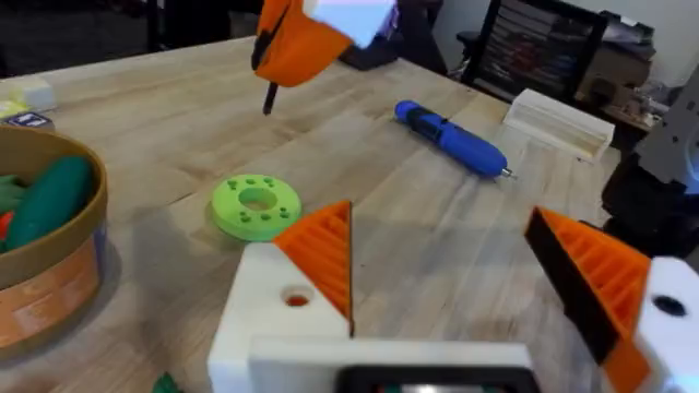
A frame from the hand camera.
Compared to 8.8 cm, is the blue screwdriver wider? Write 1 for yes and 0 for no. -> 0
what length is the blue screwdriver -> Around 21 cm.
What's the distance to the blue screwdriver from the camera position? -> Around 59 cm.
